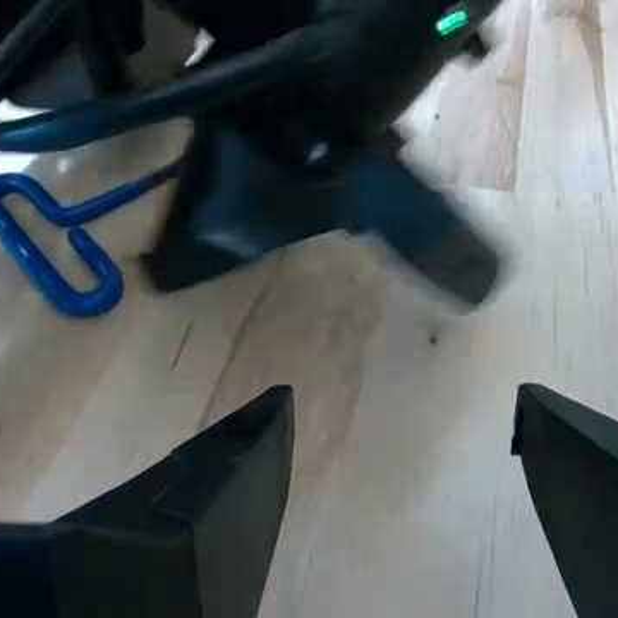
how far from the blue hex key are the gripper tips right now Answer: 0.152 m.
